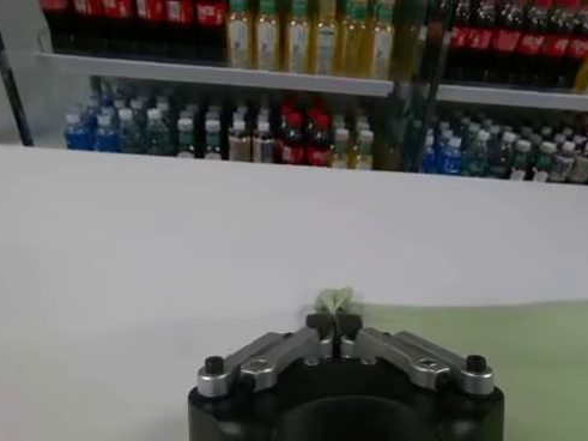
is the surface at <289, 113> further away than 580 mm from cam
Yes.
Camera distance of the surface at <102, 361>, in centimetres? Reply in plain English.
Measured from the camera, the surface at <102, 361> is 20.7 cm away.
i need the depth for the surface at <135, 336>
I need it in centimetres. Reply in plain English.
From the lens, the surface at <135, 336> is about 22.0 cm away.
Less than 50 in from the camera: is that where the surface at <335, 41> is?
Yes.
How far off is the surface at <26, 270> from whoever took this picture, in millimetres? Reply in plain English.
The z-distance from the camera to the surface at <26, 270> is 253 mm.
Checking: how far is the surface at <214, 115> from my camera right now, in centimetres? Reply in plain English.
From the viewpoint of this photo, the surface at <214, 115> is 114.4 cm away.
